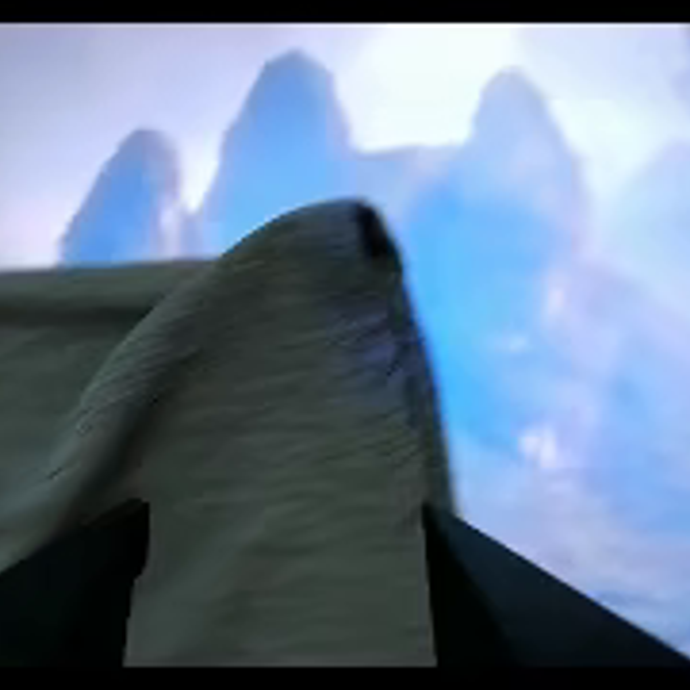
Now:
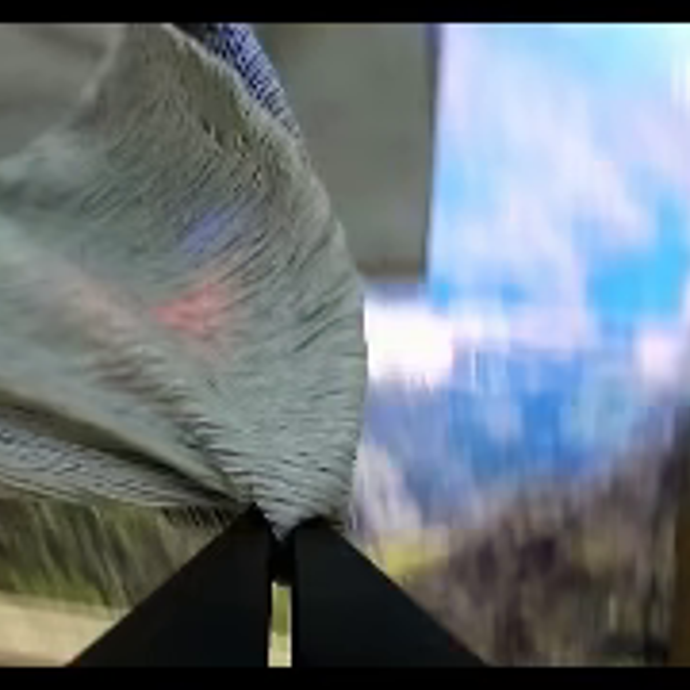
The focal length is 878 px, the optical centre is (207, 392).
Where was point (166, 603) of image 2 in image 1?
on the gripper
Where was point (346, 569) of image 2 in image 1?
on the gripper
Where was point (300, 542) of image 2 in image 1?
on the gripper
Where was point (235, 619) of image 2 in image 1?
on the gripper
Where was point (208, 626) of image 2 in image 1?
on the gripper
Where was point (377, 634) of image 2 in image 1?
on the gripper
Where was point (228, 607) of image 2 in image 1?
on the gripper
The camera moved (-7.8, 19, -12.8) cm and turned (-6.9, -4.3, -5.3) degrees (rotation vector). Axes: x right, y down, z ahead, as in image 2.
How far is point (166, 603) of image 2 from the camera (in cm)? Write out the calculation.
Same point in image 1: it moves with the camera, so can't triangulate
Depth ≈ 12.0 cm
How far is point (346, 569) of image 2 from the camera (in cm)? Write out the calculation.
Same point in image 1: it moves with the camera, so can't triangulate
Depth ≈ 13.2 cm
